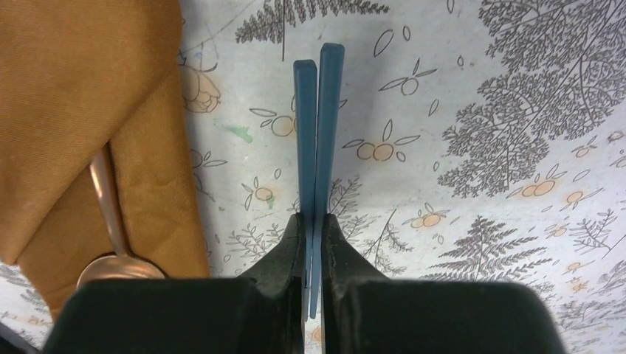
**Looking at this photo, what's the depth of the spot at pixel (574, 276)?
(A) 12.2 centimetres (B) 6.1 centimetres (C) 3.1 centimetres (D) 24.2 centimetres**
D

**Distance of the spot at pixel (603, 295) from the lens?
(A) 14.5 centimetres (B) 27.0 centimetres**
B

**What's the z-distance of the spot at pixel (148, 232) from the camera?
(A) 14.4 centimetres (B) 1.7 centimetres (C) 7.1 centimetres (D) 3.5 centimetres**
A

